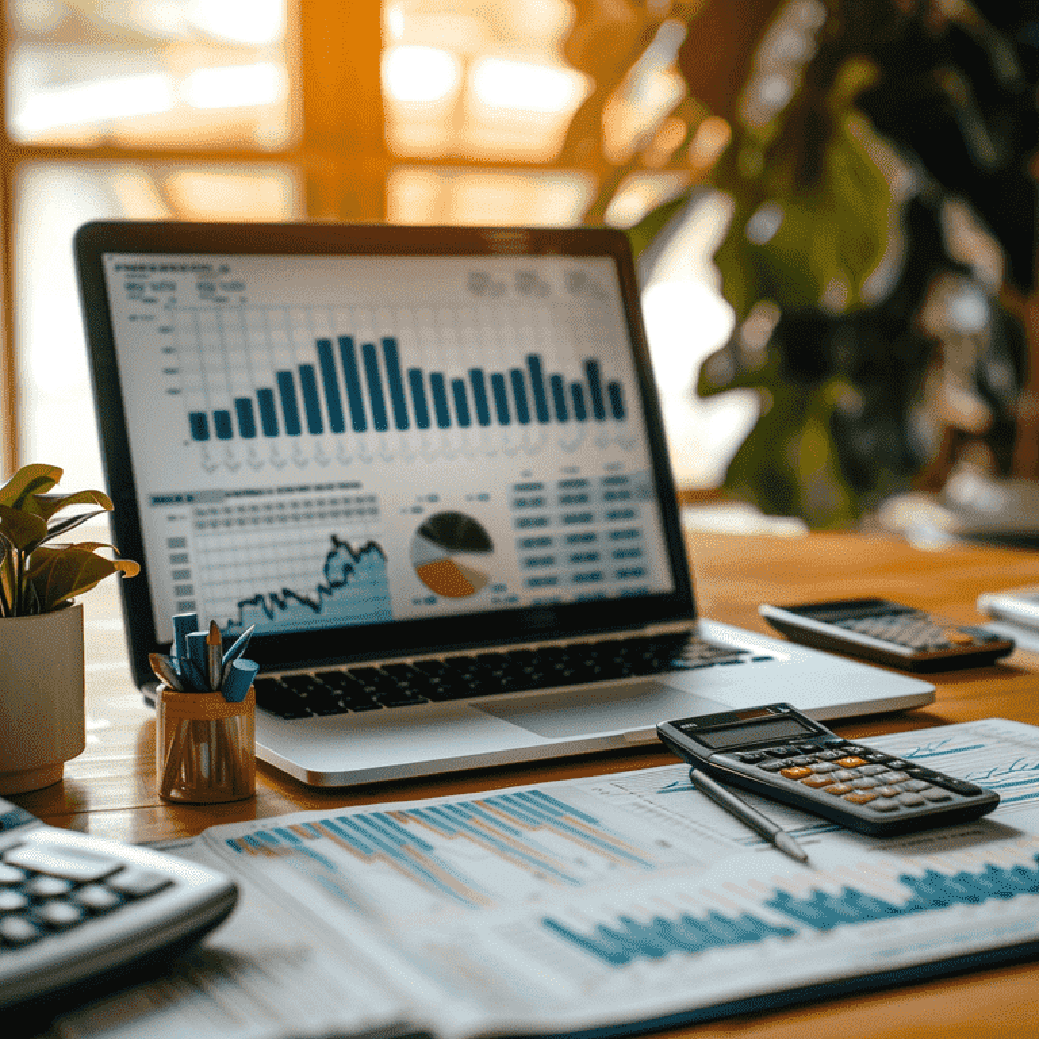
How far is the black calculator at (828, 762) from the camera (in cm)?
62.5
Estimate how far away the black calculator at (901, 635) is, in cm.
96.8
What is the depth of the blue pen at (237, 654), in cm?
65.1
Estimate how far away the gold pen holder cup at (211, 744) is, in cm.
64.2
